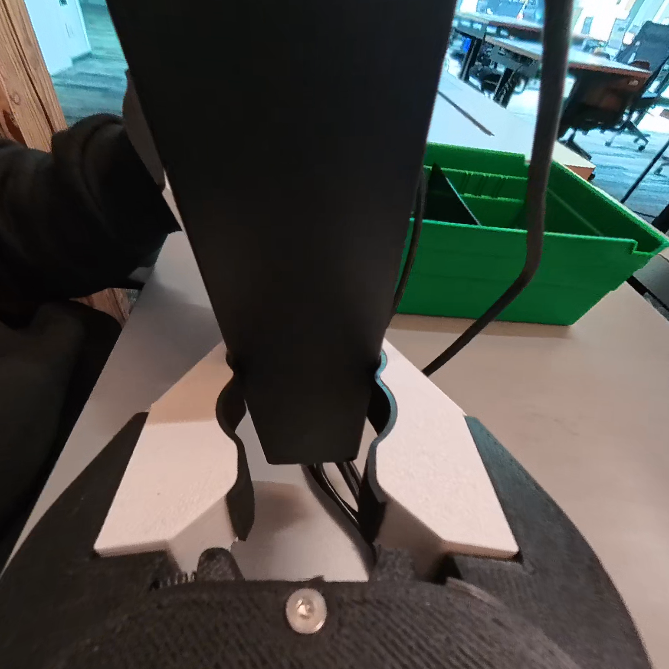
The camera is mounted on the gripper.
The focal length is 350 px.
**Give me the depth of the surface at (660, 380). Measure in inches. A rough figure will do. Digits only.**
14

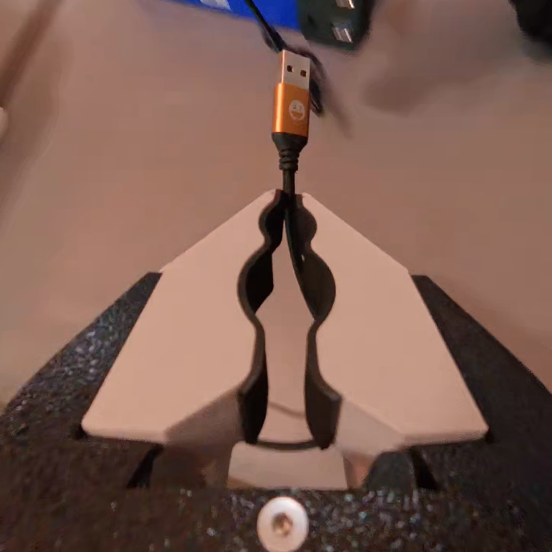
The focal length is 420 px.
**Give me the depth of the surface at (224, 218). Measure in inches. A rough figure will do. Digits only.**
14

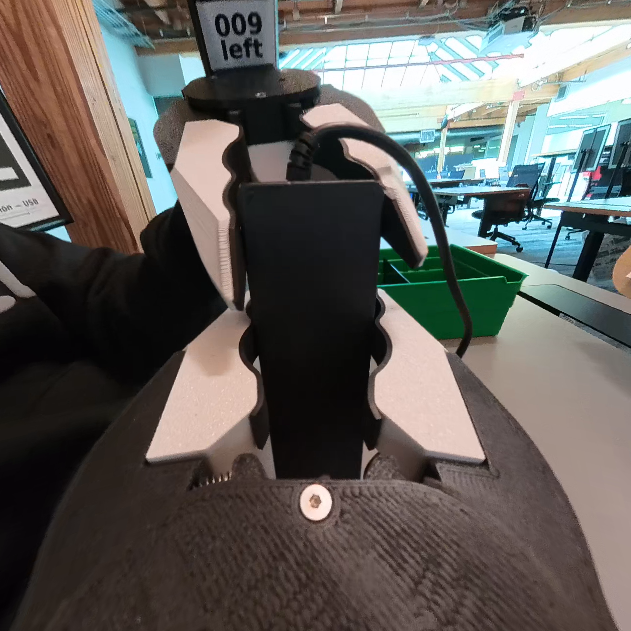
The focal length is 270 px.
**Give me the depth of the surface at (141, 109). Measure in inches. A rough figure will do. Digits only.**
165

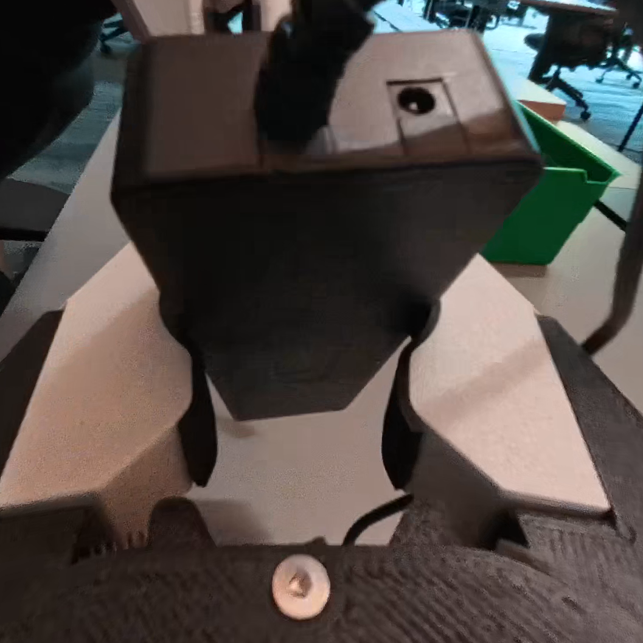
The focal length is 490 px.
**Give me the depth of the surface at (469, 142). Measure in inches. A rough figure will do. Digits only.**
2

